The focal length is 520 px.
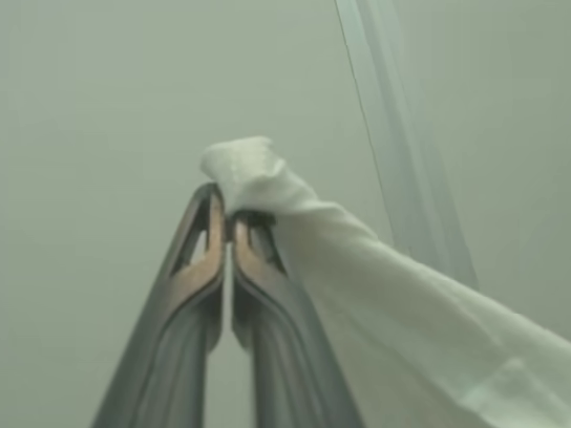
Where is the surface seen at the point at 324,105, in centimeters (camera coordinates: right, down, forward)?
(3.4, -9.6, 45.1)

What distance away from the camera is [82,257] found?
0.34 m

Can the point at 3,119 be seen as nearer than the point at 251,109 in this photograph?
Yes

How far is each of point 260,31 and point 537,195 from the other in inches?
11.88

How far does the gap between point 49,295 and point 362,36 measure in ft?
1.17

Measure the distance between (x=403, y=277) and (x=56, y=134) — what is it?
1.019 feet

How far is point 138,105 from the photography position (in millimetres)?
380

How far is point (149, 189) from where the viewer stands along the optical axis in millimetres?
370

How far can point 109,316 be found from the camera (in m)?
0.35

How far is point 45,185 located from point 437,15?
0.41 meters

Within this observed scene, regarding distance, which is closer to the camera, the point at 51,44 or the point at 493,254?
the point at 51,44

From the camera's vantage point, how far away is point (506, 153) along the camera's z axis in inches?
20.25

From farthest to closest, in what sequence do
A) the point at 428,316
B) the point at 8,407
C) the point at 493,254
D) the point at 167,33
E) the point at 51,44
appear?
the point at 493,254
the point at 167,33
the point at 51,44
the point at 8,407
the point at 428,316

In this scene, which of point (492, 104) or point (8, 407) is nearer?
point (8, 407)

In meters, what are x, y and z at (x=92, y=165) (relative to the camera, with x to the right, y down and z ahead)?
(-0.140, -0.035, 0.357)

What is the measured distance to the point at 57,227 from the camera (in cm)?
34.0

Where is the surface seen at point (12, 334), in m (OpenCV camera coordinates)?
(-0.178, 0.080, 0.318)

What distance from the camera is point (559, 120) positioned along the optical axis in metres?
0.55

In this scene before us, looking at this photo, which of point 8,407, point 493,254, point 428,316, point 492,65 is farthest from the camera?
point 492,65

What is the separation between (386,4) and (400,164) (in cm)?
16.5

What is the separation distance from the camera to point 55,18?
0.37 metres

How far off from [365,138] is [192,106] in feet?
0.52

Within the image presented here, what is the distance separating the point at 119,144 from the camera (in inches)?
14.50
